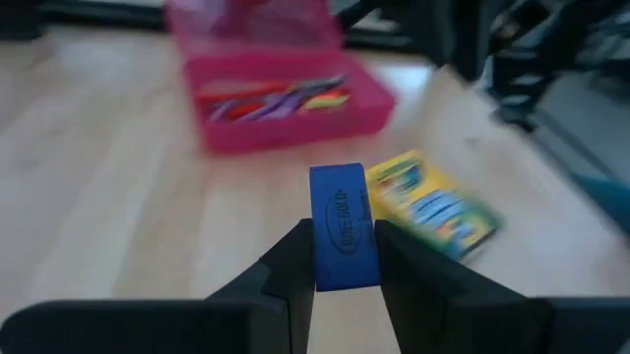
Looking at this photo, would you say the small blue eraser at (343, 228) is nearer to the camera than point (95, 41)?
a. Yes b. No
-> a
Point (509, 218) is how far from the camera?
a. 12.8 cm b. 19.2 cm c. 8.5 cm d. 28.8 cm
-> d
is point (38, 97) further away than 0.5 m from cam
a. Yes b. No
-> b
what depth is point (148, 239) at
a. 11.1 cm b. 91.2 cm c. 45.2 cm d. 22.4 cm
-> d
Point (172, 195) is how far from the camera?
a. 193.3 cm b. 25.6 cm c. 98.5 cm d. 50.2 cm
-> b
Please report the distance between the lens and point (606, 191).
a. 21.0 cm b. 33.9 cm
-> b
